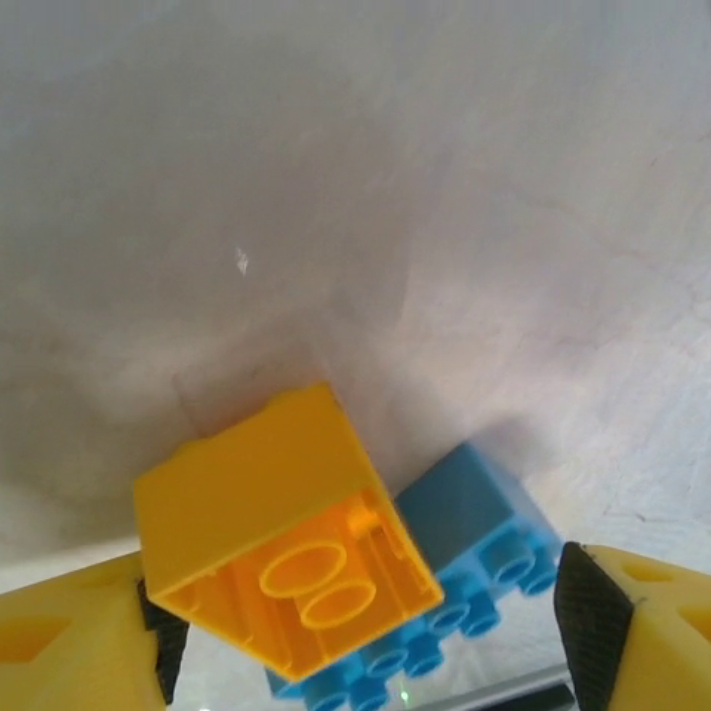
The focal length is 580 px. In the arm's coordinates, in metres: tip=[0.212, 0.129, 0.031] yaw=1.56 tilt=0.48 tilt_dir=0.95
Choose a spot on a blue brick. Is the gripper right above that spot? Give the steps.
Blue brick: pixel (480, 556)
Where the gripper would land: (372, 576)
Gap right in the image: about 0.024 m
Gap up in the image: about -0.016 m (measured parallel to the ground, though from here the point appears above the landing spot)
Image right, in the arm's axes = (cos(yaw), sin(yaw)) = (cos(1.56), sin(1.56)) = (0.011, 1.000)
Image up, in the arm's axes = (-sin(yaw), cos(yaw)) = (-1.000, 0.011)
Move = gap right * image right + gap up * image up = 0.024 * (0.011, 1.000) + (-0.016) * (-1.000, 0.011) = (0.016, 0.024) m
Target = tip + move = (0.212, 0.129) + (0.016, 0.024) = (0.228, 0.153) m
Length of the move = sqrt(0.016^2 + 0.024^2) = 0.029 m
Lined up (within 0.02 m)? 0.029 >= 0.02, so no
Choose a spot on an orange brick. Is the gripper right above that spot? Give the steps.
Orange brick: pixel (282, 533)
Where the gripper would land: (372, 576)
Gap right in the image: about -0.012 m
Gap up in the image: about 0.018 m
Image right, in the arm's axes = (cos(yaw), sin(yaw)) = (cos(1.56), sin(1.56)) = (0.011, 1.000)
Image up, in the arm's axes = (-sin(yaw), cos(yaw)) = (-1.000, 0.011)
Move = gap right * image right + gap up * image up = -0.012 * (0.011, 1.000) + 0.018 * (-1.000, 0.011) = (-0.018, -0.012) m
Target = tip + move = (0.212, 0.129) + (-0.018, -0.012) = (0.194, 0.117) m
Length of the move = sqrt((-0.018)^2 + (-0.012)^2) = 0.022 m
Lined up (within 0.02 m)? 0.022 >= 0.02, so no
